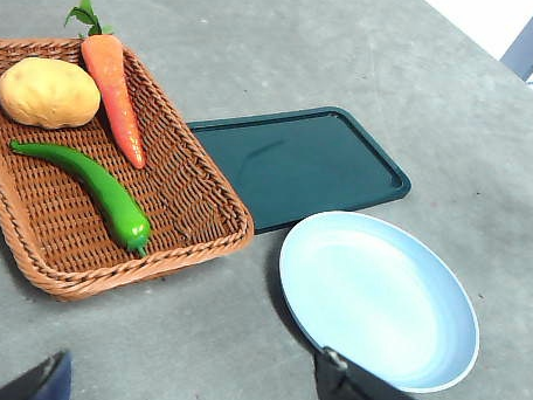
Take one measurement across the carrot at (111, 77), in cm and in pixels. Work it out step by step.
Physical span ≈ 16.1 cm
Edge pixels: (80, 3), (144, 155)
Span in the image = √((144 - 80)² + (155 - 3)²) = 165 px
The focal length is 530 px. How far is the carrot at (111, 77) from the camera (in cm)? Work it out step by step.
Distance = focal length × physical span / span in the image = 530 × 16.1 / 165 = 51.7 cm
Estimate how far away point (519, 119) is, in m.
0.86
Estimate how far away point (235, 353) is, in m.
0.44
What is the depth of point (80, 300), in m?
0.42
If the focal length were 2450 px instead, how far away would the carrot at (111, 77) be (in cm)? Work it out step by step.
Distance = focal length × physical span / span in the image = 2450 × 16.1 / 165 = 239.1 cm
